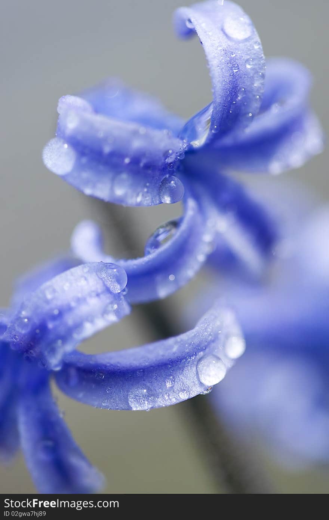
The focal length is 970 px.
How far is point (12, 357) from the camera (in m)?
0.083
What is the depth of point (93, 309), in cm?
7.3
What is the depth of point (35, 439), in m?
0.081
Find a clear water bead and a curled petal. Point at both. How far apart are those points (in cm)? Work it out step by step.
Clear water bead: pixel (198, 127), depth ≈ 8.0 cm
Curled petal: pixel (157, 367), depth ≈ 7.5 cm
Difference across the image ≈ 1.9 cm
Depth difference = 8.0 - 7.5 = 0.5 cm
Total distance = √(difference across the image² + depth difference²) = √(1.9² + 0.5²) = 2.0 cm
